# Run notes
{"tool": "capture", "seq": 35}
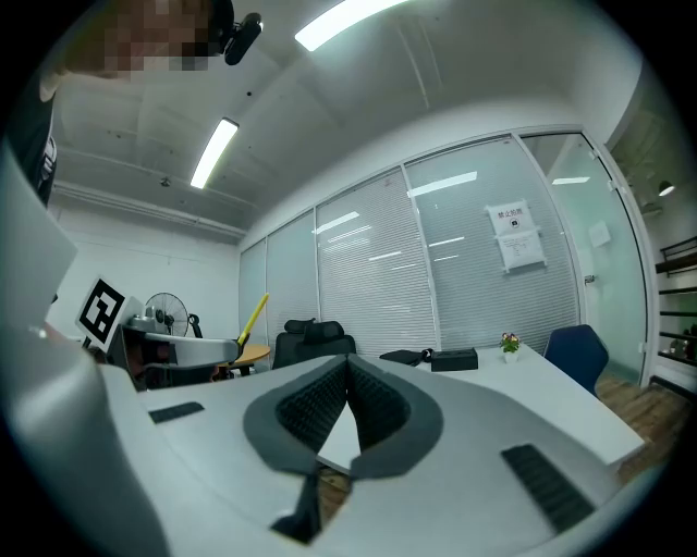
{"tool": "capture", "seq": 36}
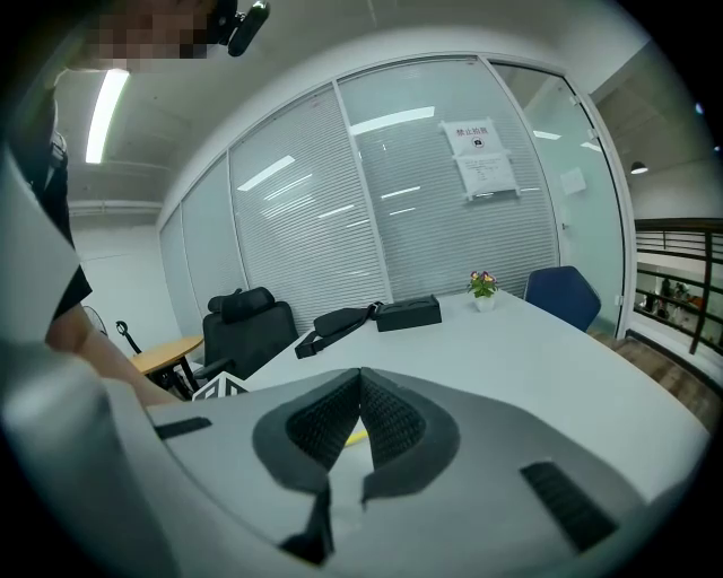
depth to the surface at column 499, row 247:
0.7 m
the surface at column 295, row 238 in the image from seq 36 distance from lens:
1.0 m
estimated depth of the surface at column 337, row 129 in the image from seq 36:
0.8 m
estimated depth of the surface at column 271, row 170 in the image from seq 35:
2.4 m
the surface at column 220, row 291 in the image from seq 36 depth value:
1.3 m
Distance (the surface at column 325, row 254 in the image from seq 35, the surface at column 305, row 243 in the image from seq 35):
0.4 m
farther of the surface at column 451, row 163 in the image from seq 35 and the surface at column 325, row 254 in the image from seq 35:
the surface at column 325, row 254 in the image from seq 35
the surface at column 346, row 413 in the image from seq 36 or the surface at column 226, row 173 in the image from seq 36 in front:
the surface at column 346, row 413 in the image from seq 36
